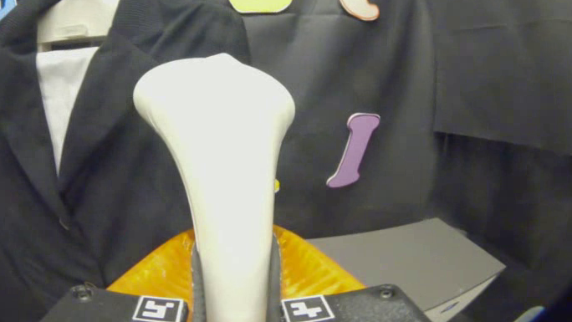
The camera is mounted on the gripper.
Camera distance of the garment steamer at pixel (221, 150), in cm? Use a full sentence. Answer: The z-distance from the camera to the garment steamer at pixel (221, 150) is 12.5 centimetres.
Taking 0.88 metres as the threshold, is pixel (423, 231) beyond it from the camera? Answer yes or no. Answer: No.
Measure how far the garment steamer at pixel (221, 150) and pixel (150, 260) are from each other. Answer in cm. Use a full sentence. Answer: The Euclidean distance from the garment steamer at pixel (221, 150) to pixel (150, 260) measures 6.8 centimetres.
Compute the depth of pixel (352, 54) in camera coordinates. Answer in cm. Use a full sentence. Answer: The estimated depth of pixel (352, 54) from the camera is 76.7 centimetres.
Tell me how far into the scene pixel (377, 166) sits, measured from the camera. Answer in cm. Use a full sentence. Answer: In this image, the depth of pixel (377, 166) is roughly 94.9 centimetres.
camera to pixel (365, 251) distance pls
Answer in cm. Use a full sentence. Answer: The z-distance from the camera to pixel (365, 251) is 54.7 centimetres.
